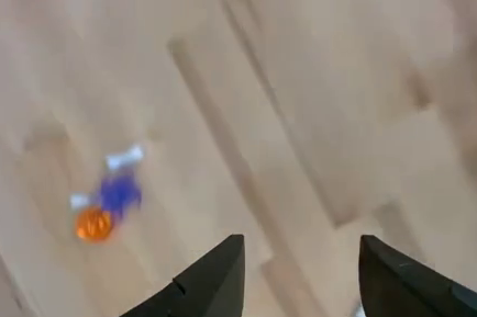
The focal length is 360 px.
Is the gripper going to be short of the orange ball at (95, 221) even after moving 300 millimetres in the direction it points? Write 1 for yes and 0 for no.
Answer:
0
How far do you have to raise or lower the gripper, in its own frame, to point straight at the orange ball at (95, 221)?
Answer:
Move 44 millimetres down.
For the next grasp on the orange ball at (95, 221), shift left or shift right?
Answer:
Looks like left.
